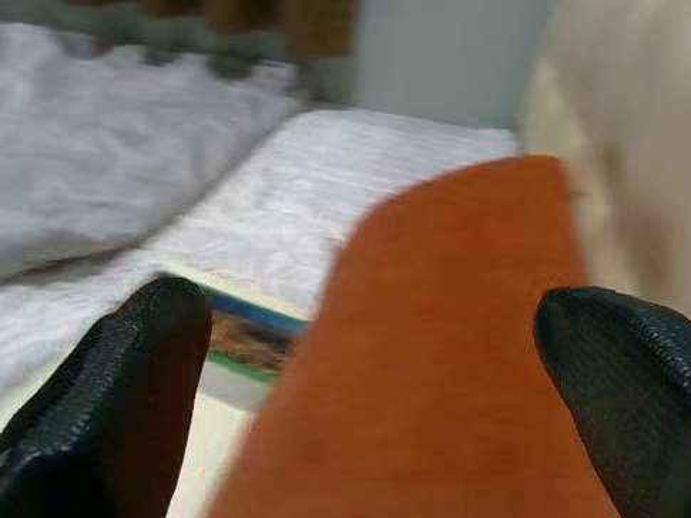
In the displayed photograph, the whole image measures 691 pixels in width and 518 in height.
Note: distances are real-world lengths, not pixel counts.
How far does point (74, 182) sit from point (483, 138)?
0.70 metres

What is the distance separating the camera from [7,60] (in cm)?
101.4

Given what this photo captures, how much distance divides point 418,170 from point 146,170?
1.333 ft

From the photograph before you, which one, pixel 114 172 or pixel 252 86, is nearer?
pixel 114 172

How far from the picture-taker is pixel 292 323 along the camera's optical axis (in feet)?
1.81

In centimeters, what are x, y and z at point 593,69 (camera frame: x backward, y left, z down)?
(-59.5, -25.6, -19.6)

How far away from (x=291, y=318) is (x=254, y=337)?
4.8 cm

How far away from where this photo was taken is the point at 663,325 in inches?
2.95

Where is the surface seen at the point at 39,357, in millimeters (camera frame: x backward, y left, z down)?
(-474, 256, 83)

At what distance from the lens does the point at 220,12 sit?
1.02 m

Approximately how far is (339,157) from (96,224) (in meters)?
0.41

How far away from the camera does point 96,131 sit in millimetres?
847

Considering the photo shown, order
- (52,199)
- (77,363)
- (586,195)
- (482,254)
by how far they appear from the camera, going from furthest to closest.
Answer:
1. (52,199)
2. (586,195)
3. (482,254)
4. (77,363)

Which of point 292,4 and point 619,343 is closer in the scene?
point 619,343

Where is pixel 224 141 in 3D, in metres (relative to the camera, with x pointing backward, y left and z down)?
(-0.868, 0.183, -0.177)

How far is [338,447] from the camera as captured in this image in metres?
0.30

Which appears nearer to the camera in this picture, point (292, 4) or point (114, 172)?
point (114, 172)

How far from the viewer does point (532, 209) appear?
0.45m

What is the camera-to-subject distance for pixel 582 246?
429 millimetres

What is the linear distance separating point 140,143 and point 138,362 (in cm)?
83.1

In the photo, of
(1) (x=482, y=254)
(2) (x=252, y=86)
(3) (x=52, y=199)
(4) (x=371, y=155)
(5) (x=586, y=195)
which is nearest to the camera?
(1) (x=482, y=254)

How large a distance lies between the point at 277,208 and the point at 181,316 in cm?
67.7

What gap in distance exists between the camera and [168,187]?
739 millimetres
